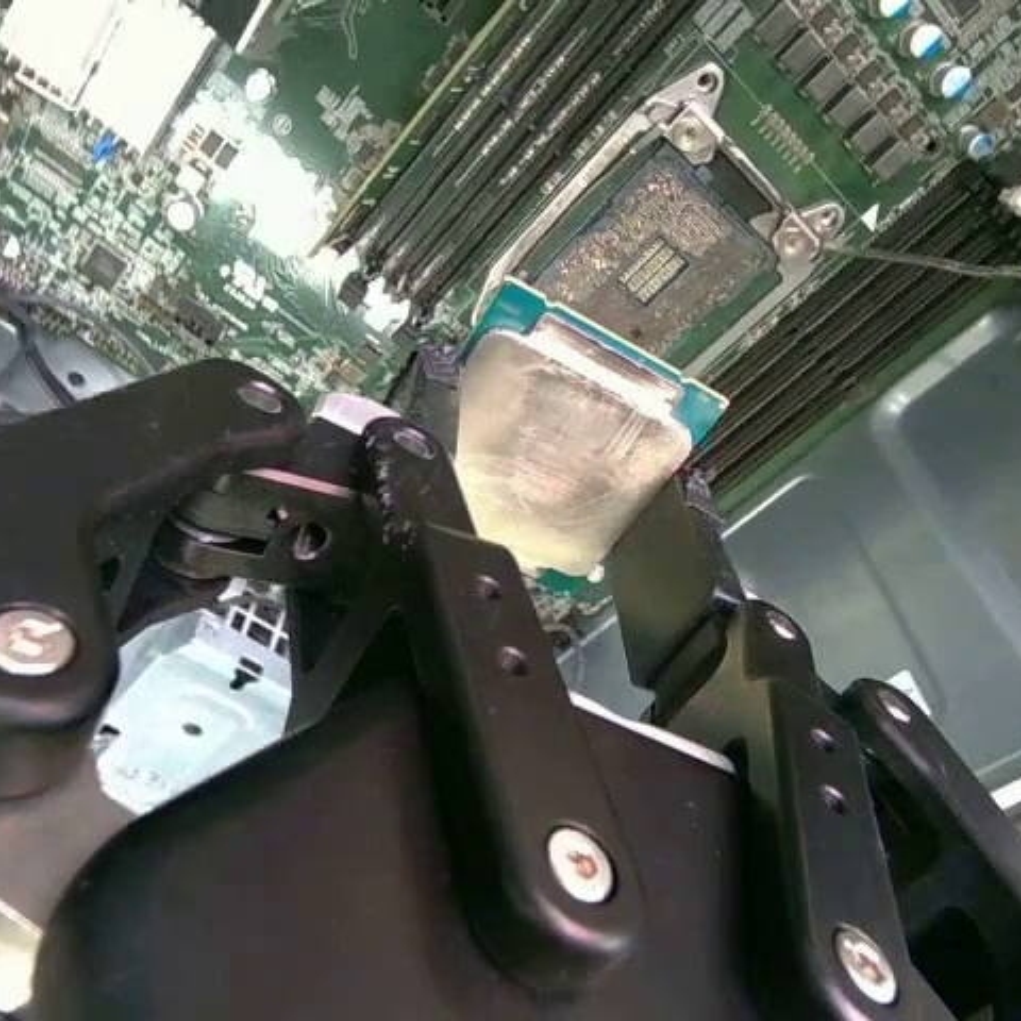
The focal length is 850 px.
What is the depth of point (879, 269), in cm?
26.1
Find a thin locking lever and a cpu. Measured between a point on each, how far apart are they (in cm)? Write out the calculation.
Thin locking lever: pixel (926, 260), depth ~ 25.8 cm
Cpu: pixel (566, 460), depth ~ 14.7 cm
Offset in the image plane ~ 13.8 cm
Depth offset = 25.8 - 14.7 = 11.1 cm
Total distance = sqrt(offset in the image plane**2 + depth offset**2) = sqrt(13.8**2 + 11.1**2) = 17.7 cm
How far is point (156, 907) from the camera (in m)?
0.052
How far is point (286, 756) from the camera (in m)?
0.068
